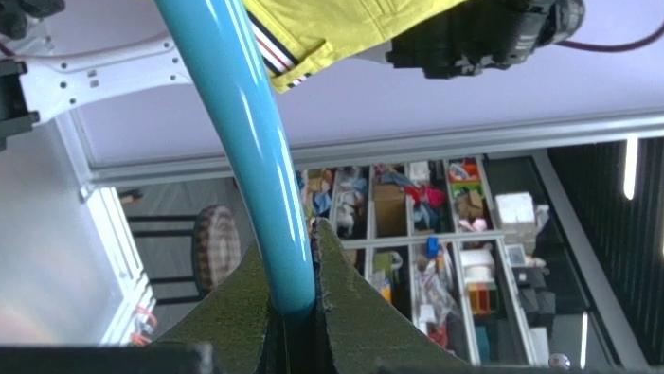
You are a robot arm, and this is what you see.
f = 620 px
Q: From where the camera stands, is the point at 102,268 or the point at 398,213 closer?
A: point at 102,268
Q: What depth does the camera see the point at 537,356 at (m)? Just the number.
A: 4.41
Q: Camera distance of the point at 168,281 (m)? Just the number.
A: 2.19
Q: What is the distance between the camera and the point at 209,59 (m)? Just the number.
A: 0.07
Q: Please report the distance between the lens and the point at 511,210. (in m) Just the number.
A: 5.54
